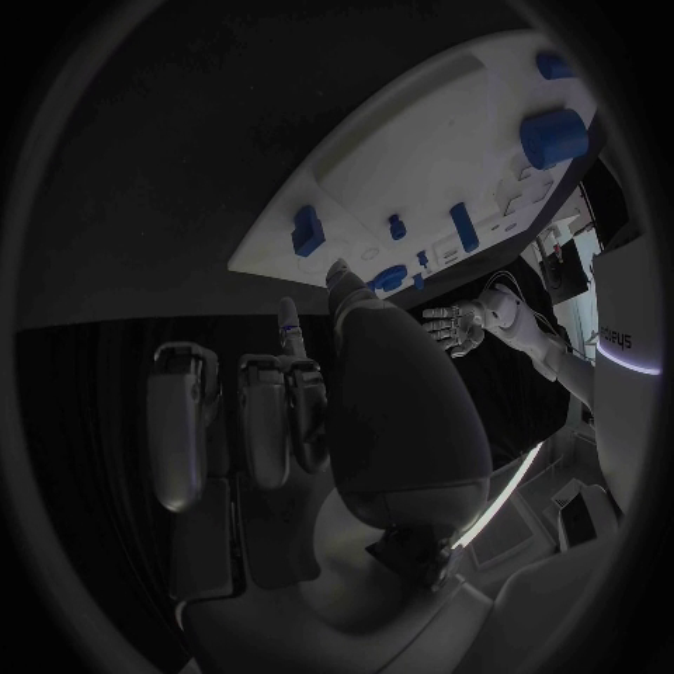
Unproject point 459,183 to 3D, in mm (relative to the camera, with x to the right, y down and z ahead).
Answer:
(105, -102, 115)

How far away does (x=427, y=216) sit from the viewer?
0.505 feet

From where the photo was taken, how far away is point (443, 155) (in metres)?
0.089

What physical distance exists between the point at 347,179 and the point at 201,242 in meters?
0.120

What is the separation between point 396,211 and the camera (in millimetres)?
139

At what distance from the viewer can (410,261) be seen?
11.43 inches

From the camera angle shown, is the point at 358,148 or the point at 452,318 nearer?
the point at 358,148

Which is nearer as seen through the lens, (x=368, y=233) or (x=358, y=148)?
(x=358, y=148)

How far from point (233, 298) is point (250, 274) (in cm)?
5.2

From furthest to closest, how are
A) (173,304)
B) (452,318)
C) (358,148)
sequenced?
(452,318)
(173,304)
(358,148)

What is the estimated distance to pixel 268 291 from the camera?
0.816ft

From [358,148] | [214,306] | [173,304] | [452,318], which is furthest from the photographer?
[452,318]

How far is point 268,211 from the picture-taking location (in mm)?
121

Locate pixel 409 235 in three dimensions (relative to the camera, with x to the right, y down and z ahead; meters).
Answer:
(0.081, -0.086, 0.180)

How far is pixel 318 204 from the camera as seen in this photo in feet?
0.424

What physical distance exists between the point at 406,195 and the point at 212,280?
0.646ft

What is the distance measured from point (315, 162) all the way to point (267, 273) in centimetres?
12.3

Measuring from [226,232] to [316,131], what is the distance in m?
0.092

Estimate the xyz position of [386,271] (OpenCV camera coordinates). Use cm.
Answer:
(8.7, -8.4, 29.1)

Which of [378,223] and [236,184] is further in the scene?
[378,223]

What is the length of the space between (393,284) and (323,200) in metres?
0.215

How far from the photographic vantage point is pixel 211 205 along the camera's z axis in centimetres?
10.1

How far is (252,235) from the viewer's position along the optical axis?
0.448ft
